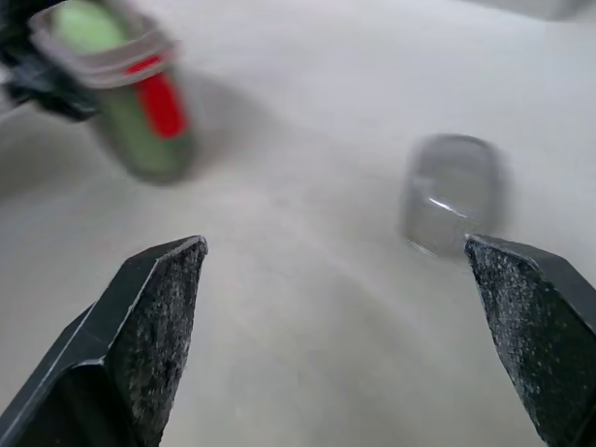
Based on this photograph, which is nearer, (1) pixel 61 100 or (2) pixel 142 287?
(2) pixel 142 287

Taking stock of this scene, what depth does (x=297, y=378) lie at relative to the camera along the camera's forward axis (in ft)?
0.42

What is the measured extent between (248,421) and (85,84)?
0.522ft

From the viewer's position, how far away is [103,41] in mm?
164

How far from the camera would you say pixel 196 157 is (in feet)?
0.78

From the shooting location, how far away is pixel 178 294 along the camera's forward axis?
0.269ft

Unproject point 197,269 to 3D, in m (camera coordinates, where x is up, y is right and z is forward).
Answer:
(-0.012, -0.026, 0.098)

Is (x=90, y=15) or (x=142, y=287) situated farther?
(x=90, y=15)

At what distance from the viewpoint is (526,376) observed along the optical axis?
74 mm

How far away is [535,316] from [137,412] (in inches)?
2.91

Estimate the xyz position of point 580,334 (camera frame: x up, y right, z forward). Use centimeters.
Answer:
(-1.8, 4.6, 6.0)

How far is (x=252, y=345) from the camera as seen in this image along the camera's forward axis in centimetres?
14.0

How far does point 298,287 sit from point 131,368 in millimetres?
107

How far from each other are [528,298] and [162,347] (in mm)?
72

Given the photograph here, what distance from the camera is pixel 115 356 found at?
5.7 centimetres

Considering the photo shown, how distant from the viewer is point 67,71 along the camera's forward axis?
17.8 centimetres

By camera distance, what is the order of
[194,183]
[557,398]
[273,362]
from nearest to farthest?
1. [557,398]
2. [273,362]
3. [194,183]

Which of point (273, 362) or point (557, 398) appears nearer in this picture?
point (557, 398)

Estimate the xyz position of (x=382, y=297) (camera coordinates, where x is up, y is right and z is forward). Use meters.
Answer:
(-0.030, 0.035, 0.155)

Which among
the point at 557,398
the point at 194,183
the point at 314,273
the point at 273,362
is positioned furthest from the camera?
the point at 194,183

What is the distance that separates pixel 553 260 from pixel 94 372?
0.09m

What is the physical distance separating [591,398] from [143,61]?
19.1cm

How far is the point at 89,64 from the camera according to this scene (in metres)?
0.16
